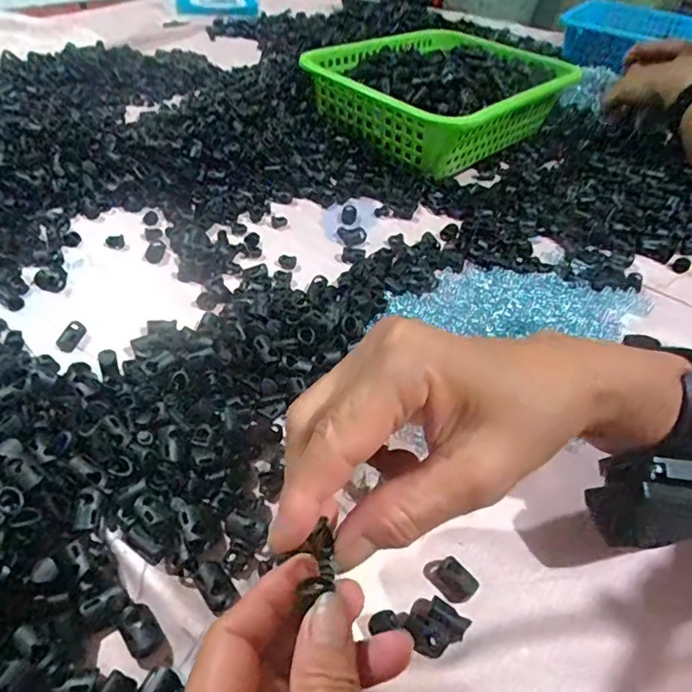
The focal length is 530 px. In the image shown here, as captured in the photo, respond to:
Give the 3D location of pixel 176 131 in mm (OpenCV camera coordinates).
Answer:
(-166, -209, 521)

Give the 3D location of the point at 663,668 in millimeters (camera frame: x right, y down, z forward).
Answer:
(144, 147, 241)

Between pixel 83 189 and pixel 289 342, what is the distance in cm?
27.3

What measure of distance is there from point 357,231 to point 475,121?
0.518ft

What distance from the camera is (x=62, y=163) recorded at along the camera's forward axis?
477mm

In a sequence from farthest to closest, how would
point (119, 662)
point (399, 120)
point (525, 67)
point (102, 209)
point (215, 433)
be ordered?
point (525, 67) → point (399, 120) → point (102, 209) → point (215, 433) → point (119, 662)

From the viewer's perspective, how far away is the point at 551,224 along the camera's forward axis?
0.52 m

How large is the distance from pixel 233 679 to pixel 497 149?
1.942 feet

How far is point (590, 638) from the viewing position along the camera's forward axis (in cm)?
24.3

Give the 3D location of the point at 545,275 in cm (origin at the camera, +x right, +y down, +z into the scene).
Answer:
(16.3, -5.7, 44.2)

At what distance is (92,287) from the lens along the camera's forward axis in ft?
1.30

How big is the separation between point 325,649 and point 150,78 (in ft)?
2.34

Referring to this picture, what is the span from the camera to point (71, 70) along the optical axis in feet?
2.09

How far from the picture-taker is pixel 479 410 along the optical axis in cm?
19.2

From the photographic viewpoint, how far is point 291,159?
21.19 inches

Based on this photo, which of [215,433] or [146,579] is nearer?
[146,579]

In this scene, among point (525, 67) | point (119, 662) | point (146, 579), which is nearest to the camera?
point (119, 662)

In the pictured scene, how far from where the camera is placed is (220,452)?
284 millimetres

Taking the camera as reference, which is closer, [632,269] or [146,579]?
[146,579]

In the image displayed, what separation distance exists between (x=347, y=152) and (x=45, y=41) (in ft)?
1.62

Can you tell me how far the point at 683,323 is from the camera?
1.453 ft

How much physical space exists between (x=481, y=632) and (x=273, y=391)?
0.17 metres
